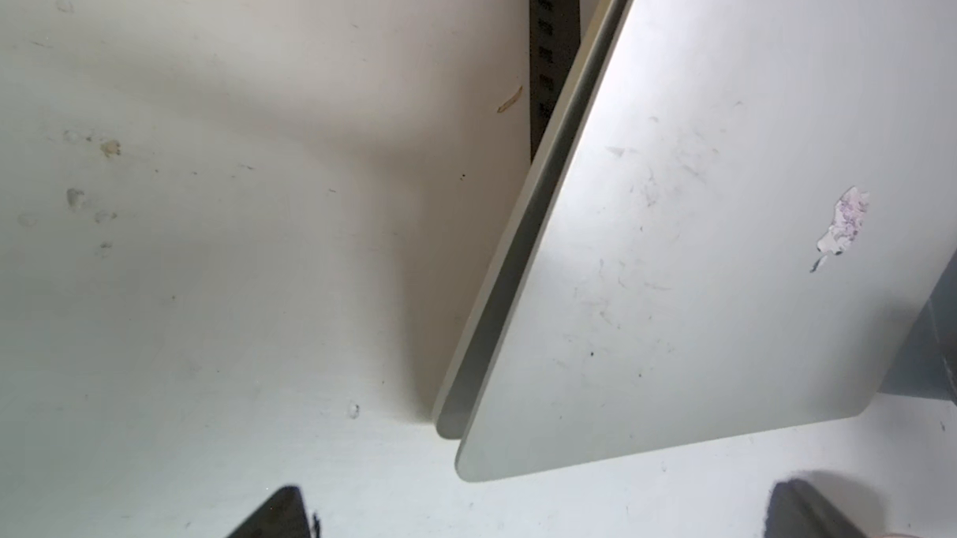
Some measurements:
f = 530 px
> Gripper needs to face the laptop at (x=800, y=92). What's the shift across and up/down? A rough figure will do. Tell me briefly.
8 cm to the right and 4 cm up, roughly.
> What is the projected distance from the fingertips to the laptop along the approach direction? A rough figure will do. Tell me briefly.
11 cm ahead.
